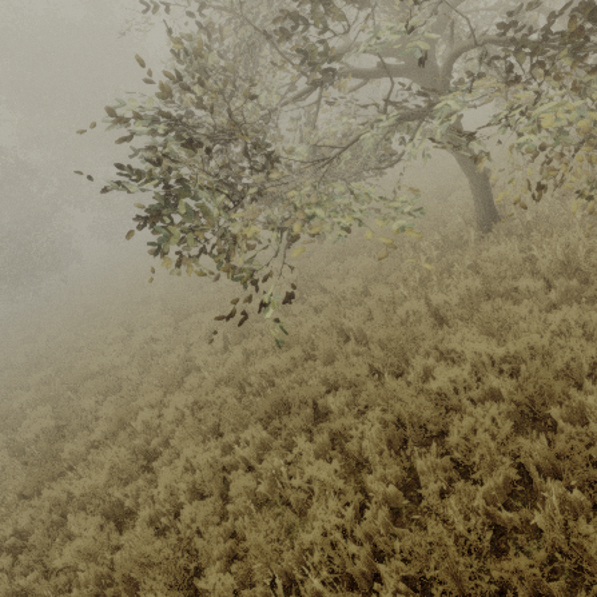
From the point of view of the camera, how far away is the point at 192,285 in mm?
15902

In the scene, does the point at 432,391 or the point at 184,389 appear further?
the point at 184,389

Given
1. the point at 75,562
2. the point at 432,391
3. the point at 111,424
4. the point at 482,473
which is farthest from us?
the point at 111,424

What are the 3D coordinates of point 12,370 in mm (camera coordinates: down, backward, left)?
(2424, -15873, 9961)

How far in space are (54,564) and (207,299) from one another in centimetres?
891

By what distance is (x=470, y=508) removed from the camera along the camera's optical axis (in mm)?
4158

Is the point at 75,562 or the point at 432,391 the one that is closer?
the point at 432,391

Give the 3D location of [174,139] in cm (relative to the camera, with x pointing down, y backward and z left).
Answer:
(-238, -625, 183)

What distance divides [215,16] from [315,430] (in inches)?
1037

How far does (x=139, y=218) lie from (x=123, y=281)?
19.4m

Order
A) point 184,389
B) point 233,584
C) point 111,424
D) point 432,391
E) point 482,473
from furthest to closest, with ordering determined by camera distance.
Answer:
point 184,389 → point 111,424 → point 432,391 → point 233,584 → point 482,473

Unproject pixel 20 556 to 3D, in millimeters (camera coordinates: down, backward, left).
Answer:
(3526, -6547, 3829)

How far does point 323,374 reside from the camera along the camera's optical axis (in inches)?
290

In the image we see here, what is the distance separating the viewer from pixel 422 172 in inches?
695

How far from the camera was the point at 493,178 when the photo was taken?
18.0 ft

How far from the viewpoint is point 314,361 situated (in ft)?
27.7

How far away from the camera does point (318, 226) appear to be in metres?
5.44

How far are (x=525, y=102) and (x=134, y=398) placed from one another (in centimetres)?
827

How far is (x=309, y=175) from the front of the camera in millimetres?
6360

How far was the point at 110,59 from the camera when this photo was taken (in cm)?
3031

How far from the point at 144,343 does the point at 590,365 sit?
11197 mm

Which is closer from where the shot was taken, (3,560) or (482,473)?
(482,473)
